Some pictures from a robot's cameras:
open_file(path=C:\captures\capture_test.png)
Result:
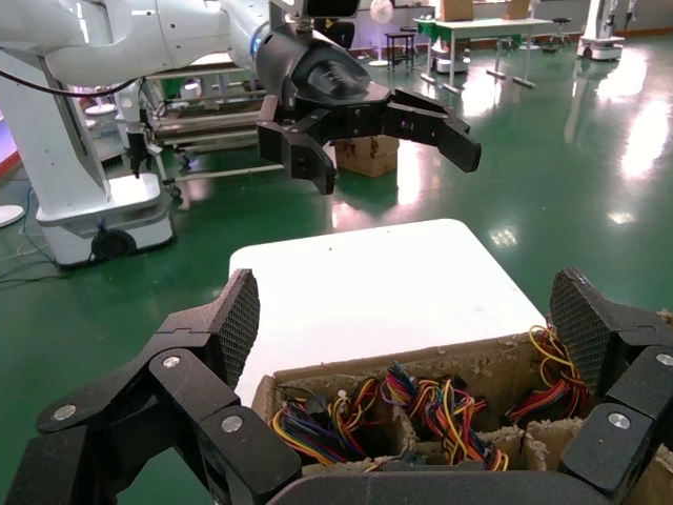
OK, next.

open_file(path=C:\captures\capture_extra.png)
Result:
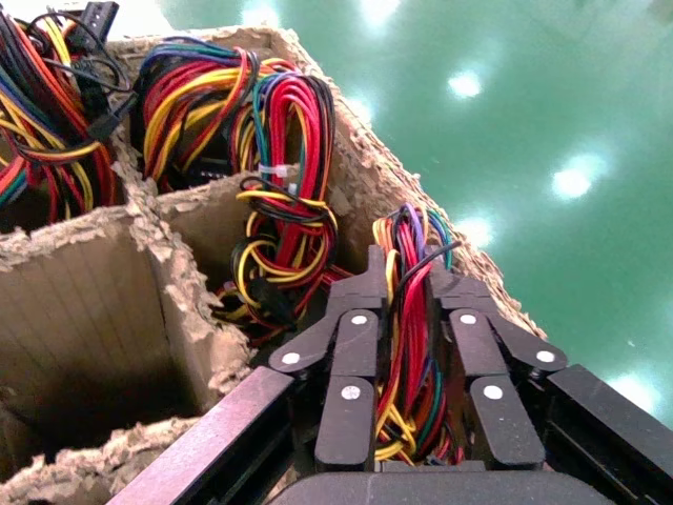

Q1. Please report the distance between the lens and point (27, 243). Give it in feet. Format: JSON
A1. {"estimate_ft": 0.6}

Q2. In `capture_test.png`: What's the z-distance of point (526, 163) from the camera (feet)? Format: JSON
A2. {"estimate_ft": 10.0}

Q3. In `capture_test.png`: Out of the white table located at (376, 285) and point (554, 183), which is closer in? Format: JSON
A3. {"estimate": "white table located at (376, 285)"}

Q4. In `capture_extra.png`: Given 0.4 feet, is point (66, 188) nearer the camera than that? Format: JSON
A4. {"estimate": false}

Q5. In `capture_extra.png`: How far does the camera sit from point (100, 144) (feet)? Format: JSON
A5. {"estimate_ft": 0.7}

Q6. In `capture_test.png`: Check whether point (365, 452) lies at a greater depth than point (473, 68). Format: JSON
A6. {"estimate": false}

